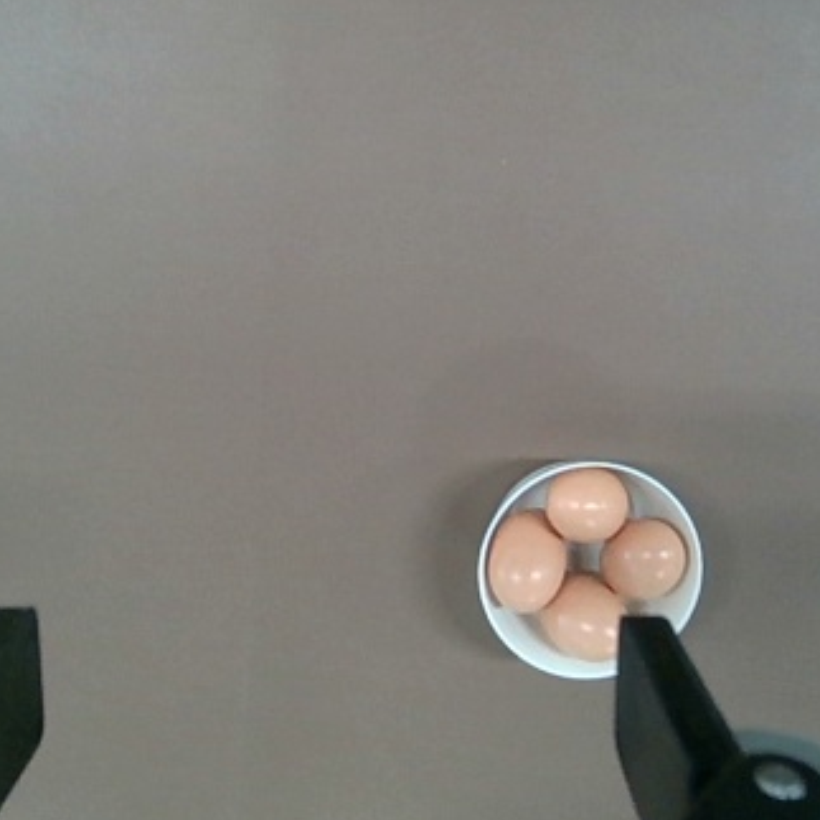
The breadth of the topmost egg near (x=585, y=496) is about 4 cm.
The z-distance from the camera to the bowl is 53 cm.
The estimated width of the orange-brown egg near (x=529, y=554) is 4 cm.
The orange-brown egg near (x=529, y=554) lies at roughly 51 cm from the camera.
